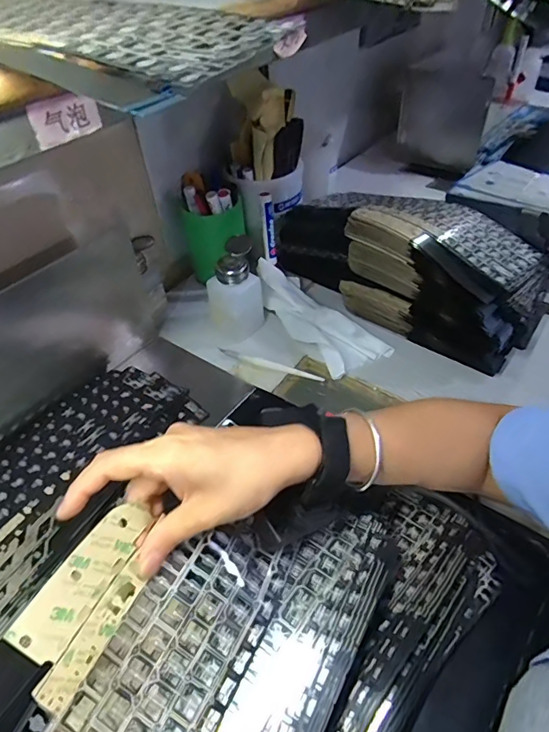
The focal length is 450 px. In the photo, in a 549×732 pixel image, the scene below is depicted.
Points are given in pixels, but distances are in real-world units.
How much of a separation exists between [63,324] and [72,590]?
0.356 metres

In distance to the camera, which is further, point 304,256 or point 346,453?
point 304,256

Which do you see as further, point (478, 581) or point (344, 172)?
point (344, 172)

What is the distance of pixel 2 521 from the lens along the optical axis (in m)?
0.417

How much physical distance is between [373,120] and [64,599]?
1112mm

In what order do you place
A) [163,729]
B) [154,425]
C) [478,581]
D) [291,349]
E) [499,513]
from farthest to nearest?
1. [291,349]
2. [154,425]
3. [499,513]
4. [478,581]
5. [163,729]

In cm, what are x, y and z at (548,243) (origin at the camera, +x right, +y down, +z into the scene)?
(37.3, -16.7, 61.9)

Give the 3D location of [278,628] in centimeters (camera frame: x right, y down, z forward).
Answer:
(0.3, 17.5, 30.3)

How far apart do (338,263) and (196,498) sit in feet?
1.372

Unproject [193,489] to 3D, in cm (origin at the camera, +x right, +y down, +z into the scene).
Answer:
(-4.9, 7.5, 27.5)

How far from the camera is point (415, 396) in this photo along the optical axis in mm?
534

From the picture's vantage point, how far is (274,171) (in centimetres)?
63.9

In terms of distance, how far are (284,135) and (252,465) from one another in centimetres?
51.3

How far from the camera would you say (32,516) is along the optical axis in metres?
0.416

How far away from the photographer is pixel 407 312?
22.08 inches

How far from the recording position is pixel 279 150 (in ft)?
2.068

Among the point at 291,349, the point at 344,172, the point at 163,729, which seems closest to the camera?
the point at 163,729

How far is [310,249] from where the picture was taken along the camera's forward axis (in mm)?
636

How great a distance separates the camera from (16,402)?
0.517m

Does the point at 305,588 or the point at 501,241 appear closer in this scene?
the point at 305,588

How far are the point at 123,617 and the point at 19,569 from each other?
0.553 feet

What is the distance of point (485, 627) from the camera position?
352mm

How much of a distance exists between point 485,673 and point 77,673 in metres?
0.284
